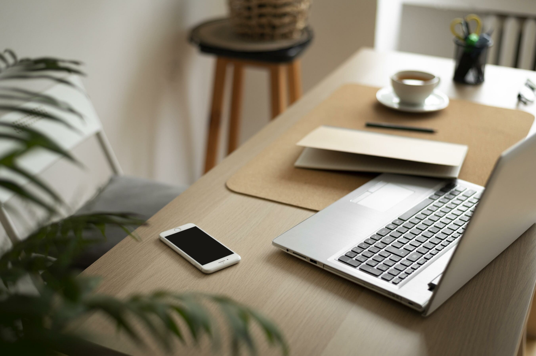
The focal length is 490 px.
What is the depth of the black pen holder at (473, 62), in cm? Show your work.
Opposite edges: (461, 41), (461, 83)
Actual size across the view ≈ 11.3 cm
Apparent size = 83 − 41 = 42 px
Depth = focal length × actual size / apparent size = 490 × 11.3 / 42 = 131.8 cm
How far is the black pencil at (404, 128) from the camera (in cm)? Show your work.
Opposite edges: (365, 124), (435, 131)
Actual size across the view ≈ 15.4 cm
Apparent size = √((435 − 365)² + (131 − 124)²) = 70 px
Depth = focal length × actual size / apparent size = 490 × 15.4 / 70 = 107.8 cm
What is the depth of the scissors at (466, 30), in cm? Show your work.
Opposite edges: (449, 28), (481, 28)
Actual size across the view ≈ 8.6 cm
Apparent size = 481 − 449 = 32 px
Depth = focal length × actual size / apparent size = 490 × 8.6 / 32 = 131.7 cm
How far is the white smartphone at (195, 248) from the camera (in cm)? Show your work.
Opposite edges: (159, 235), (240, 260)
Actual size across the view ≈ 12.3 cm
Apparent size = √((240 − 159)² + (260 − 235)²) = 85 px
Depth = focal length × actual size / apparent size = 490 × 12.3 / 85 = 70.9 cm
